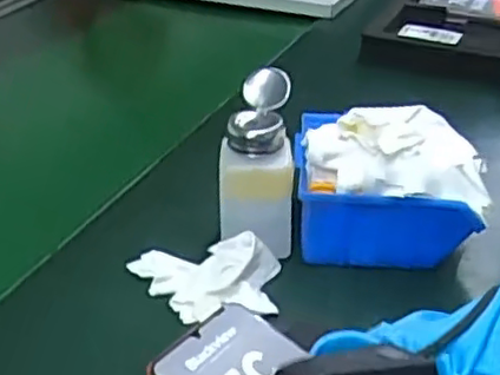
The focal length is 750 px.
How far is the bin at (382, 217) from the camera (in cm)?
57.3
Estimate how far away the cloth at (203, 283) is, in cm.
52.1
